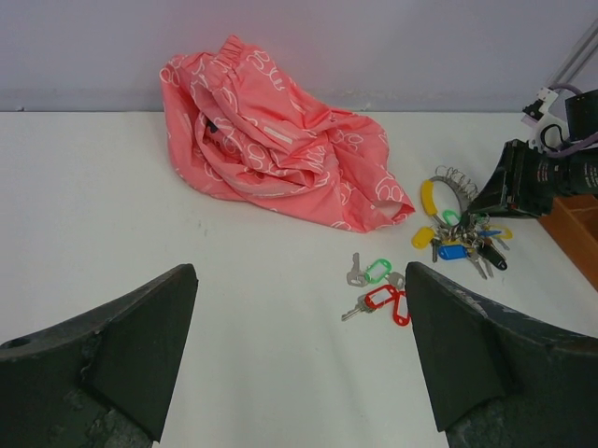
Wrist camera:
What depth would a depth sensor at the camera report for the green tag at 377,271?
Around 0.482 meters.

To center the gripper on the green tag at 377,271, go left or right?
Right, that's it.

